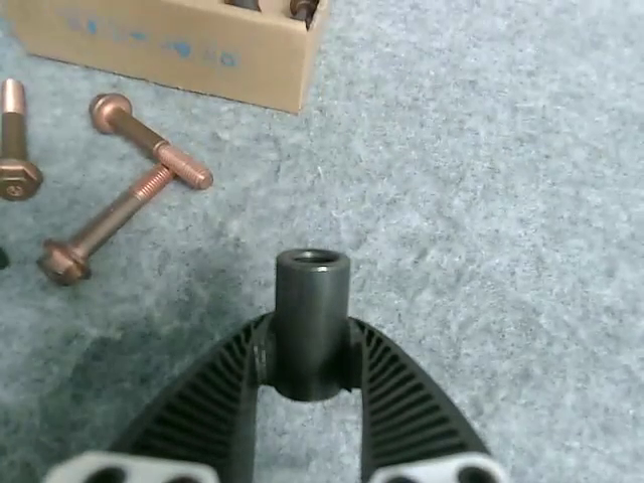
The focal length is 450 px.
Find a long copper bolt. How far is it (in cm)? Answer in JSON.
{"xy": [111, 110], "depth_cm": 21.5}
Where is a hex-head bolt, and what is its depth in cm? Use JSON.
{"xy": [21, 178], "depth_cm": 18.9}
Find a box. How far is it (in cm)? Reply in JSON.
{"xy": [215, 47], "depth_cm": 21.9}
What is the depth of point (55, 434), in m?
0.152
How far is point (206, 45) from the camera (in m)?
0.219
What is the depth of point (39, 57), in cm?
24.5
